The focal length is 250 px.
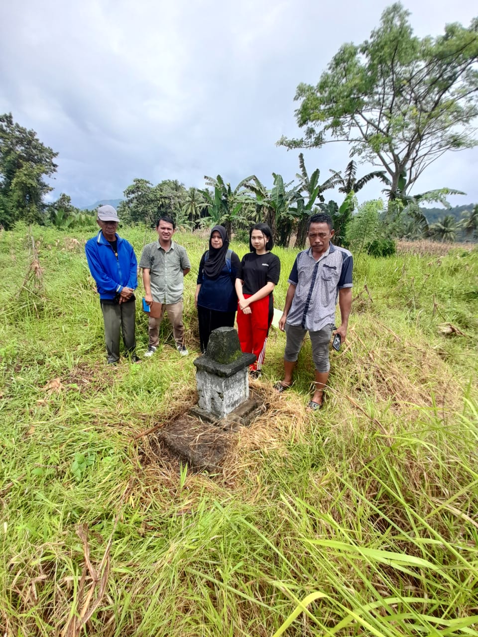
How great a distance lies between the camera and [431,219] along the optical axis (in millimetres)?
59594

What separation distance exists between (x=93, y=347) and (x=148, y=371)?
3.16ft

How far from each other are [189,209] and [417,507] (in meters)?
24.3

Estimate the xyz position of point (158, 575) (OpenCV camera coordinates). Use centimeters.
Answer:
(-37, 116, 115)

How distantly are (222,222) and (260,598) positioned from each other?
12.6 metres

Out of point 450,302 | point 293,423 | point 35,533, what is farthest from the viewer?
point 450,302

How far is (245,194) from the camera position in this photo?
45.2 ft

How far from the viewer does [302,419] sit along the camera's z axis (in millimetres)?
2062

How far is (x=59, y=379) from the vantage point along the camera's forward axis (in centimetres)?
249

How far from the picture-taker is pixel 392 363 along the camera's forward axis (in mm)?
2424

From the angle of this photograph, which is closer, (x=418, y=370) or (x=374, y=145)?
(x=418, y=370)

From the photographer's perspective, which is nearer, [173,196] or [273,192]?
[273,192]

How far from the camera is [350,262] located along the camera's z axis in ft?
6.70

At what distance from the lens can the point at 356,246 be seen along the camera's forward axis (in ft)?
27.2

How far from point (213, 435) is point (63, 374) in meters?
1.79

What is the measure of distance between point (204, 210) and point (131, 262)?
25040 millimetres

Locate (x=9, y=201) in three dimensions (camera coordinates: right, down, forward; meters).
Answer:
(-17.71, -9.06, 19.55)

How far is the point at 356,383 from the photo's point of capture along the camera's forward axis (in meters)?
2.33

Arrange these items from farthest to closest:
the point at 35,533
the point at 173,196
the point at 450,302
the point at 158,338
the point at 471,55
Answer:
the point at 173,196, the point at 471,55, the point at 450,302, the point at 158,338, the point at 35,533

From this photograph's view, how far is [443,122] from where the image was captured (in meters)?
12.6

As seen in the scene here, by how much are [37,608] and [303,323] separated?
7.12 ft

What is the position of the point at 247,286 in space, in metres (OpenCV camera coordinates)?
(0.09, -0.32, 2.55)

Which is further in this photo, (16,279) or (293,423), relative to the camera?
(16,279)
